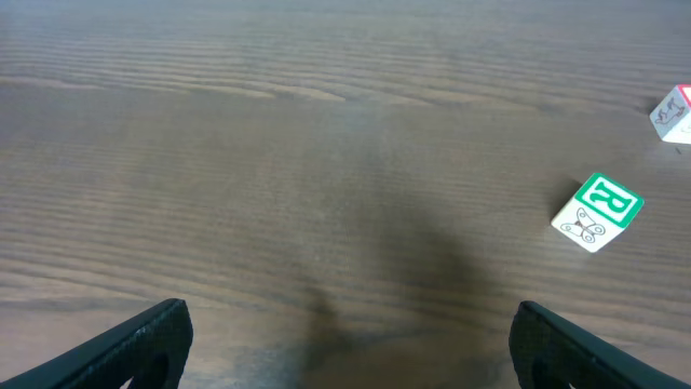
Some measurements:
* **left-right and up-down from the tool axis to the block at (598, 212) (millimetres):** 141 to the right, 22 down
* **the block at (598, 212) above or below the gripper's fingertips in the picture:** above
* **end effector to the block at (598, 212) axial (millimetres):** 101
